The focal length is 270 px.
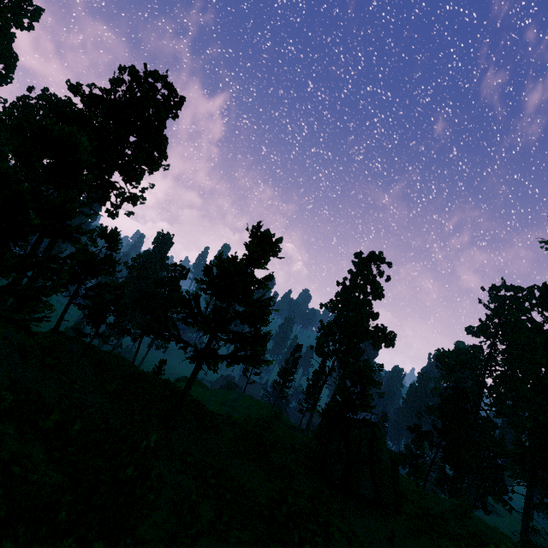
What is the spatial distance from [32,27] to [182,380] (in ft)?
293

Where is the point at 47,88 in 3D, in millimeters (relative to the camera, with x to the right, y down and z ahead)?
(-52203, -42729, 63156)

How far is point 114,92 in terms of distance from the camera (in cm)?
2434

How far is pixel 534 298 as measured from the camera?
67.2 metres

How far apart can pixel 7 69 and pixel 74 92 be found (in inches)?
2448

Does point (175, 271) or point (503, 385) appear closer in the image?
point (175, 271)

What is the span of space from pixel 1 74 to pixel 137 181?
219 feet

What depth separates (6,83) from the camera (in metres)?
57.0

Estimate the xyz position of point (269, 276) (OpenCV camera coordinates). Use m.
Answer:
(-0.24, 0.11, 14.01)

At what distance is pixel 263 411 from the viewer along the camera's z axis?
6247cm

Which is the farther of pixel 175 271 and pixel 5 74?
pixel 5 74

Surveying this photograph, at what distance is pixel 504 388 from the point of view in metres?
65.1

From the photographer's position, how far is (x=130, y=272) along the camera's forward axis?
259ft

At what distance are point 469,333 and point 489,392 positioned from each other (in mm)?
14318

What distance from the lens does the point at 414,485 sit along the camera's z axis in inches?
665

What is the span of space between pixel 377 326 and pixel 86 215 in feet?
176

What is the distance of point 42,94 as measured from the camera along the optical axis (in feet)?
205

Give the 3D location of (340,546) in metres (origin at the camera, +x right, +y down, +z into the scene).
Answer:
(2.44, 10.02, 10.06)

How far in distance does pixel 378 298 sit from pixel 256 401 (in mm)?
37927

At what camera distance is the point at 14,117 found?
5803 cm
